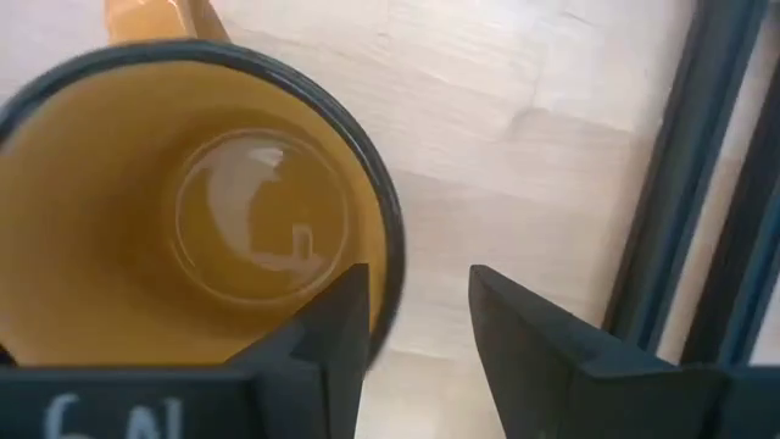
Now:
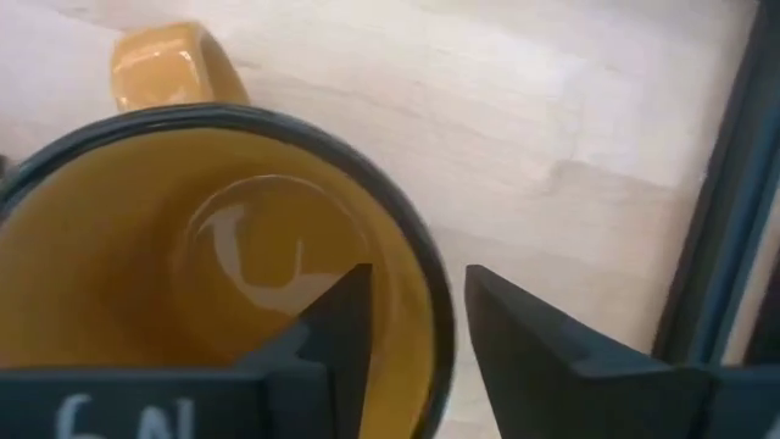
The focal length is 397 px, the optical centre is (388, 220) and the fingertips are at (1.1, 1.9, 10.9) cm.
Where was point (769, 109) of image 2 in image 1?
[720, 49]
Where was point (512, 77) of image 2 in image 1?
[473, 27]
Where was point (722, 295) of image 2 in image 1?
[674, 235]
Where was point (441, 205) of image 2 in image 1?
[406, 152]
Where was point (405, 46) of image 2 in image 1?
[368, 0]
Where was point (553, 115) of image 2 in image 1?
[514, 63]
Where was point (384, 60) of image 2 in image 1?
[349, 13]
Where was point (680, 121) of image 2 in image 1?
[637, 65]
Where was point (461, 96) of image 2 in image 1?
[424, 47]
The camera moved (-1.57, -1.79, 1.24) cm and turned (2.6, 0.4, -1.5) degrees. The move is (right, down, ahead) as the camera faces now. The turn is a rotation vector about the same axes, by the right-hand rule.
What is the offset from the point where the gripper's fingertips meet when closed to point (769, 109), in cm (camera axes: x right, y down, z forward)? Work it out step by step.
Match in image 1: (720, 49)
Lens distortion: small
Without the rotation = (720, 49) rotated by (-2.6, -0.4, 1.5) degrees = (714, 79)
Shift in x = 714 - 769 = -55 px
Pixels from centre = 714 - 388 = 326 px
Depth = (focal length · move right - pixels from centre · move ahead) / shift = (397 · (-1.57) - 326 · 1.24) / (-55) = (-623.29 - 404.24) / (-55) = -1027.53 / (-55) = 18.7 cm
Right of the camera ≈ 18.2 cm
Down from the camera ≈ -5.3 cm
Offset = (right, down, depth) - fingertips = (18.2, -5.3, 18.7) - (1.1, 1.9, 10.9) = (17.1, -7.2, 7.8) cm
Between the fingers? no
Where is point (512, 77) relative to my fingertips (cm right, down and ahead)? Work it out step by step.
Match in image 1: (473, 27)
Lens distortion: small
Without the rotation = (473, 27) rotated by (-2.6, -0.4, 1.5) degrees = (473, 51)
Shift in x = 473 - 512 = -39 px
Pixels from centre = 473 - 388 = 85 px
Depth = (focal length · move right - pixels from centre · move ahead) / shift = (397 · (-1.57) - 85 · 1.24) / (-39) = (-623.29 - 105.4) / (-39) = -728.69 / (-39) = 18.7 cm
Right of the camera = (x - centre x) · depth / focal length = (512 - 388) · 18.7 / 397 = 5.8 cm
Down from the camera = (y - centre y) · depth / focal length = (77 - 220) · 18.7 / 397 = -6.7 cm
Offset = (right, down, depth) - fingertips = (5.8, -6.7, 18.7) - (1.1, 1.9, 10.9) = (4.7, -8.6, 7.8) cm
Between the fingers? no
